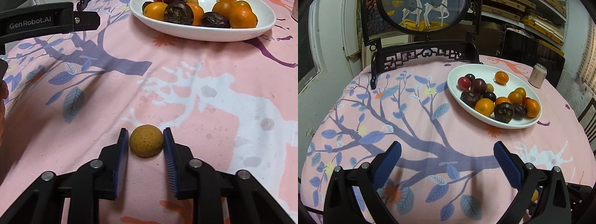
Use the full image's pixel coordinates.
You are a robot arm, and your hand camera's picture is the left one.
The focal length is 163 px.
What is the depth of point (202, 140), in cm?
12.0
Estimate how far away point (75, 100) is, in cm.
16.9
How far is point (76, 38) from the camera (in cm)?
27.4
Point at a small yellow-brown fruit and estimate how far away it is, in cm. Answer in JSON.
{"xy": [145, 141], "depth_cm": 11.1}
